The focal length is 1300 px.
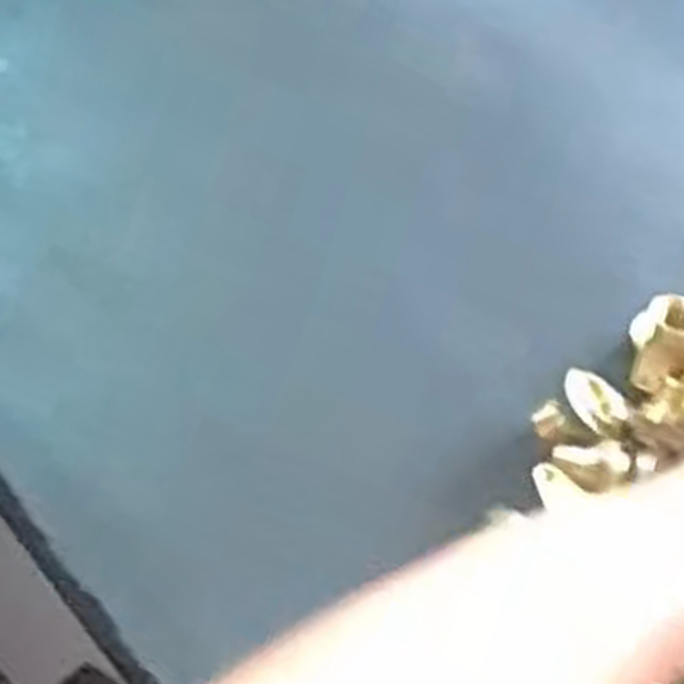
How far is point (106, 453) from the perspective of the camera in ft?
1.830

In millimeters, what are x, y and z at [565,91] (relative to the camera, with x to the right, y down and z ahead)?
(121, -135, 694)

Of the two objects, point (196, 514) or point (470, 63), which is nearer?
point (196, 514)

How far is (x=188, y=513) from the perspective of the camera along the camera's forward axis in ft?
1.874

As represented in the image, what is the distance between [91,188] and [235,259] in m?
0.075

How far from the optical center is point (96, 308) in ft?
1.864

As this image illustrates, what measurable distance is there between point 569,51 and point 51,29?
28.5cm

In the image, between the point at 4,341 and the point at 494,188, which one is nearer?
the point at 4,341

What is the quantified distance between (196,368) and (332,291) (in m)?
0.077

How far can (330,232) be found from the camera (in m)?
0.620

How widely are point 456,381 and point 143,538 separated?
16.4cm

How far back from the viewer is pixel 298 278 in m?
0.610

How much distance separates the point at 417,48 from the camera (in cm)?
69.8

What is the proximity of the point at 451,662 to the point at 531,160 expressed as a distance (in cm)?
41.0

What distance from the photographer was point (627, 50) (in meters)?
0.720

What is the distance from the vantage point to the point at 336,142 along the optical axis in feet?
2.102

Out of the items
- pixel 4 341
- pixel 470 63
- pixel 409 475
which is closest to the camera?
pixel 4 341

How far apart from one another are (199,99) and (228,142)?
3.3 cm

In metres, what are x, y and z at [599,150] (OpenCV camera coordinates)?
(0.134, -0.100, 0.671)

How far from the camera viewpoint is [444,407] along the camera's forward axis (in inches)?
24.21

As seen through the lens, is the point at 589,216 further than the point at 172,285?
Yes

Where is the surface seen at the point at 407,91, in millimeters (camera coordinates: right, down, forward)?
(34, -132, 674)

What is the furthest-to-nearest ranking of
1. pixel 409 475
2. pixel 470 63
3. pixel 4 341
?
pixel 470 63 > pixel 409 475 > pixel 4 341
